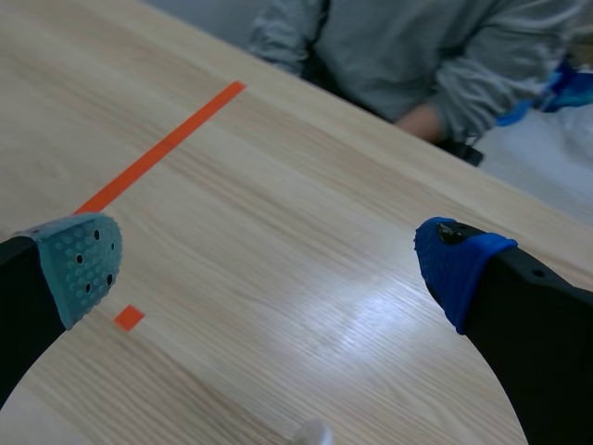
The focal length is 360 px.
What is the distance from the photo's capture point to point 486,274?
8.5cm

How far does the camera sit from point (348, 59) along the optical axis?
68.9 cm

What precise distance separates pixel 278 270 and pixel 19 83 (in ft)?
1.371

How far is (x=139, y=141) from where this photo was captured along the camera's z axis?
17.31 inches

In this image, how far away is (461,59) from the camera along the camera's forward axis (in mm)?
641

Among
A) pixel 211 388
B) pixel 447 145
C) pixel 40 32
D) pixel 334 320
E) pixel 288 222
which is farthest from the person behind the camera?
pixel 447 145

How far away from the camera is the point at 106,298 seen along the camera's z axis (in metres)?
0.337

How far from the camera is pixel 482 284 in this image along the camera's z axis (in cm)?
8.6

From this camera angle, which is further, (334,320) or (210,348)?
(334,320)

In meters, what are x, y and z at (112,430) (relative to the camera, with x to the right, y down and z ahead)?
(-0.151, 0.167, 0.284)

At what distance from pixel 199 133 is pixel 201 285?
20.5 cm

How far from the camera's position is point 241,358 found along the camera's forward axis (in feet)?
1.071

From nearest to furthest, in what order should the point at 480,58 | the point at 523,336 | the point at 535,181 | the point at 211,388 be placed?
1. the point at 523,336
2. the point at 211,388
3. the point at 480,58
4. the point at 535,181

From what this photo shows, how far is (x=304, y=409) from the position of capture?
12.27 inches

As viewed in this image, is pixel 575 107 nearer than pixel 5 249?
No

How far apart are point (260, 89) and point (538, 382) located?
0.511 metres

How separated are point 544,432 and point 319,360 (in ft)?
0.927

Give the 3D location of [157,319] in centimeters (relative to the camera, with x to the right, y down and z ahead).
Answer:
(-13.3, 9.2, 33.4)

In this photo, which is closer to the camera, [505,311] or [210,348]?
[505,311]

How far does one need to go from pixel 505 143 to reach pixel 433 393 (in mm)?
1447

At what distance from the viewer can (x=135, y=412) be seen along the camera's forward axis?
29.3 centimetres

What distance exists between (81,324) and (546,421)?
1.170 ft

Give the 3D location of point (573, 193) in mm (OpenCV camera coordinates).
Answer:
(1059, -106, 1398)
